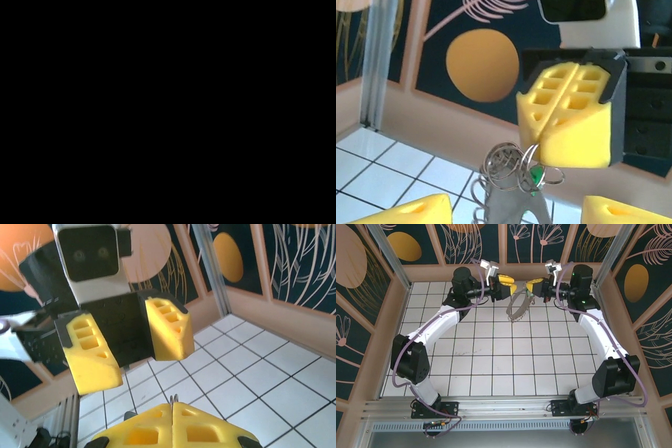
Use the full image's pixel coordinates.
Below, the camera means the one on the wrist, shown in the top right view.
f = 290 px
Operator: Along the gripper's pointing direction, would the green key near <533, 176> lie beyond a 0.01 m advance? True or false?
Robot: true
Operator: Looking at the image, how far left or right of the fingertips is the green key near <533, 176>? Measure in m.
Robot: Compared with the fingertips, the green key near <533, 176> sits off to the side by 0.008 m right.
